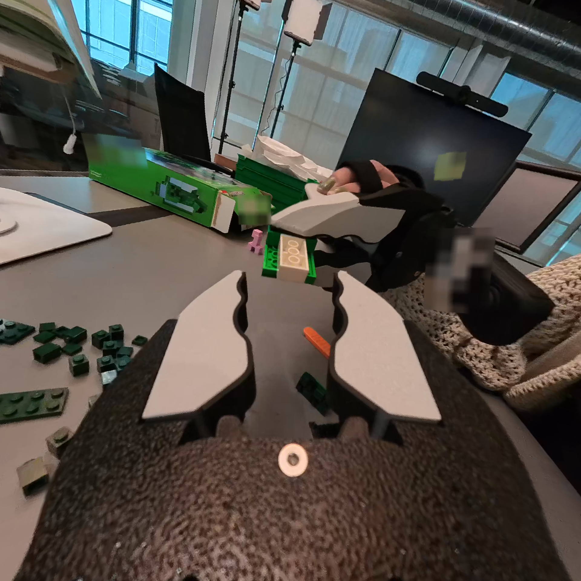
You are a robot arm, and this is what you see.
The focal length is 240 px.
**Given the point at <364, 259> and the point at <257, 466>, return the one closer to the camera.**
the point at <257, 466>

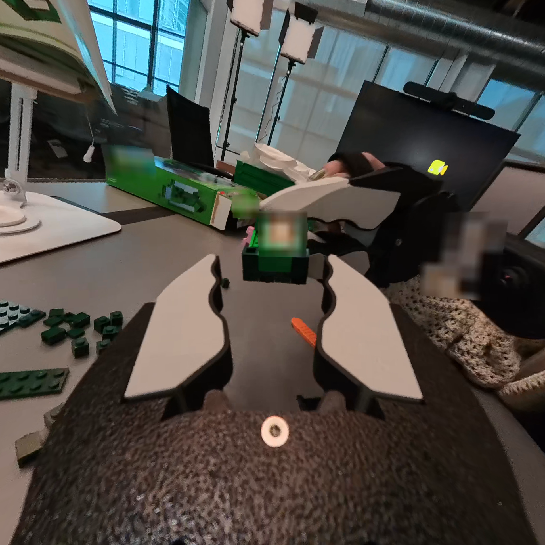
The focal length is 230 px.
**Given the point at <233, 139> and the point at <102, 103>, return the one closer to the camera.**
the point at <102, 103>

